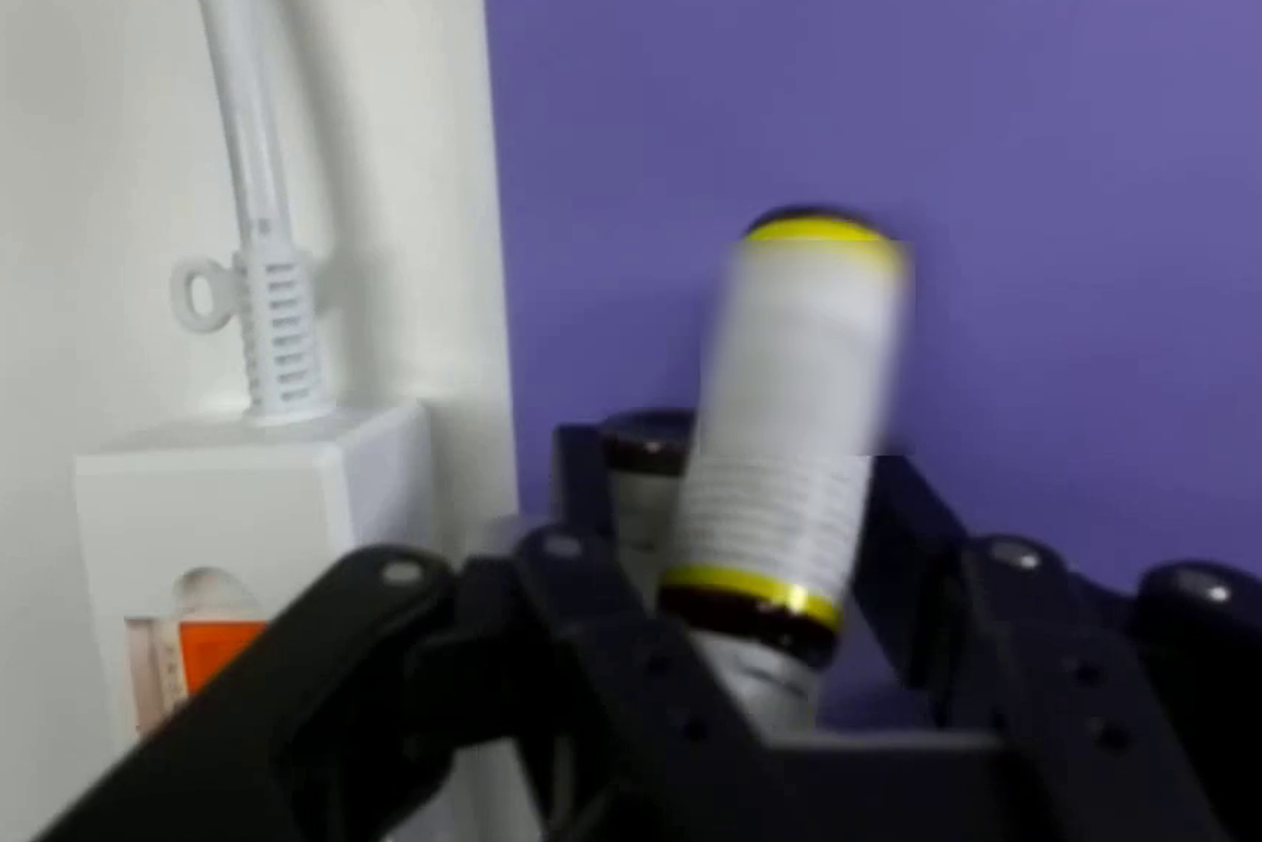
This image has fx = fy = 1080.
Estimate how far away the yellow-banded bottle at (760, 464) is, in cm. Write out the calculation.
Actual span ≈ 2.5 cm
Endpoints: (690, 448), (867, 489)
Apparent span = √((867 - 690)² + (489 - 448)²) = 182 px
Depth = focal length · actual span / apparent span = 1080 · 2.5 / 182 = 14.8 cm
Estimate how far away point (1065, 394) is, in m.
0.167
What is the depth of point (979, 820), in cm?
8.7
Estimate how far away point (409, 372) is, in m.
0.195
